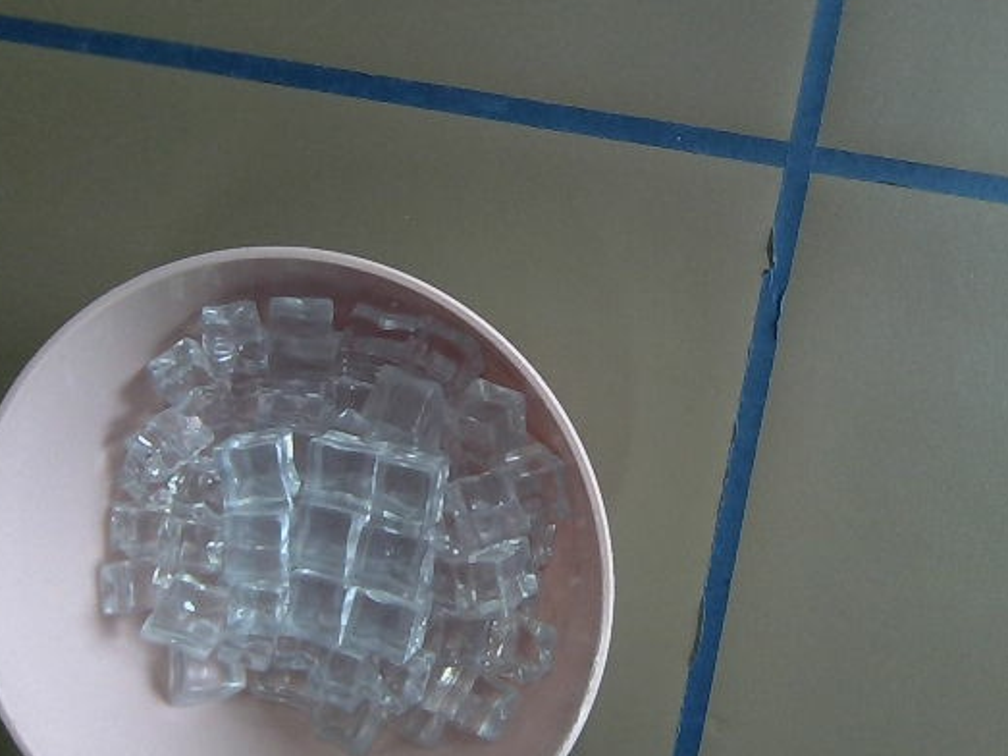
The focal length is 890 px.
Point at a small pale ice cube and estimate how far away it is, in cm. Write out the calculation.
Location: (195, 679)
Edge pixels: (169, 675), (246, 679)
Size in pixels = √((246 - 169)² + (679 - 675)²) = 77 px
True size ≈ 2.7 cm
Distance from the camera = focal length × true size / size in pixels = 890 × 2.7 / 77 = 31.2 cm
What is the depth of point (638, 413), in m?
0.359
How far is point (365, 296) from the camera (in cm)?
30.1
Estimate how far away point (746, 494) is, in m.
0.357
